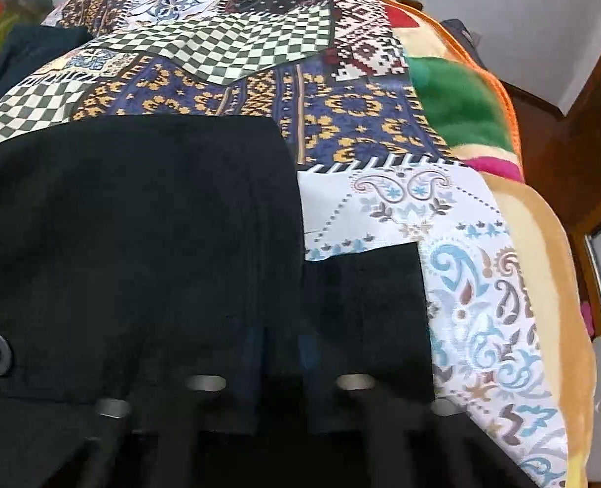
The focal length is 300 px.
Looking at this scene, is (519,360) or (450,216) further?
(450,216)

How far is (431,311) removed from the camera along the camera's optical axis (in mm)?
107

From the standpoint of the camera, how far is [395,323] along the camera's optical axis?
10.7 cm

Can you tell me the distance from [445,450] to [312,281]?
0.086 meters

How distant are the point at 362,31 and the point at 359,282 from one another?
30.7cm

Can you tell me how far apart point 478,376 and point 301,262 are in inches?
3.39

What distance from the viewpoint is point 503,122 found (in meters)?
0.207

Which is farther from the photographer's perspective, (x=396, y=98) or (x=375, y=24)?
(x=375, y=24)

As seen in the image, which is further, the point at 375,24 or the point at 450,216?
the point at 375,24

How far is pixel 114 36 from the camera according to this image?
233 millimetres

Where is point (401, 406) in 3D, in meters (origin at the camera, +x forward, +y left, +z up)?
(0.066, -0.026, -0.041)

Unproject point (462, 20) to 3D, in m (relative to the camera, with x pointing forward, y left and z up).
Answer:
(1.039, -0.825, 1.094)

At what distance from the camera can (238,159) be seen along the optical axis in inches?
5.98

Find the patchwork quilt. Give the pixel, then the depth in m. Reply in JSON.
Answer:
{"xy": [235, 47], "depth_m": 0.302}

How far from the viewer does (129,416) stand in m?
0.058

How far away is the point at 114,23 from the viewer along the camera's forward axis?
0.362 m

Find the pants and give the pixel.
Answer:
[112, 239]

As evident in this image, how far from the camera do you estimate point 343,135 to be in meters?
0.182

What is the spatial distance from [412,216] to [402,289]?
1.38 inches
